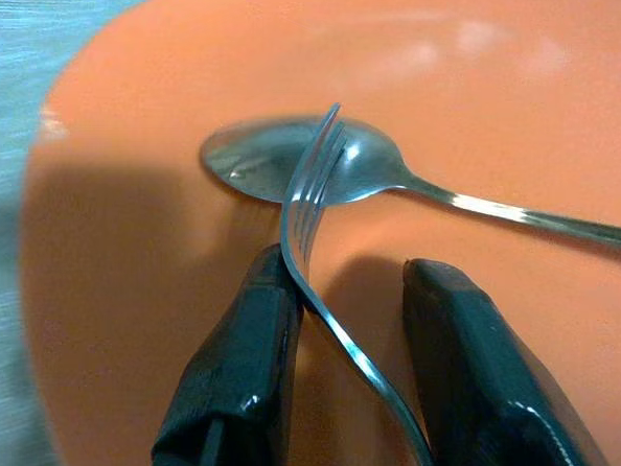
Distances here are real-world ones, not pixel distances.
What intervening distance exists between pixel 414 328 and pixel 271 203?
56 mm

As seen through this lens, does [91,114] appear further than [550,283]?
Yes

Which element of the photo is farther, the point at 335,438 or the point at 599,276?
the point at 599,276

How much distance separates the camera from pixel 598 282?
0.10 m

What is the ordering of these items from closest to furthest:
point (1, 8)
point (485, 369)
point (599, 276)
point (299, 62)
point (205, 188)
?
point (485, 369) < point (599, 276) < point (205, 188) < point (299, 62) < point (1, 8)

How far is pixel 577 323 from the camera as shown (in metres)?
0.10

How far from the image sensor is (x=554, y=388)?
61 mm

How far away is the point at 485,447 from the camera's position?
0.194 ft

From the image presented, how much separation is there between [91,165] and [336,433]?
0.10 m

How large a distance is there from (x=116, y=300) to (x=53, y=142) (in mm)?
62

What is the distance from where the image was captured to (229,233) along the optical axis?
0.380 feet

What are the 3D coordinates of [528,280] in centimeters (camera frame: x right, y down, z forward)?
(5.5, 1.2, 10.4)

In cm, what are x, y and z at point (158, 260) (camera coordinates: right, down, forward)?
(-4.0, 0.7, 11.1)

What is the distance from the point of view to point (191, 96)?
5.66 inches

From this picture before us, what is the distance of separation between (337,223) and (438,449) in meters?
0.06

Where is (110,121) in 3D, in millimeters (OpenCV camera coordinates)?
(-64, -36, 136)

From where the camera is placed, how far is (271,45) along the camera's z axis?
0.16 m

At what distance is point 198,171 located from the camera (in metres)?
0.13

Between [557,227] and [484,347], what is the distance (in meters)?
0.06

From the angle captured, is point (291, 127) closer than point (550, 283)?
No

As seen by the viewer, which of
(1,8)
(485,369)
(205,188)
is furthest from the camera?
(1,8)

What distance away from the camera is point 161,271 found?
0.11m
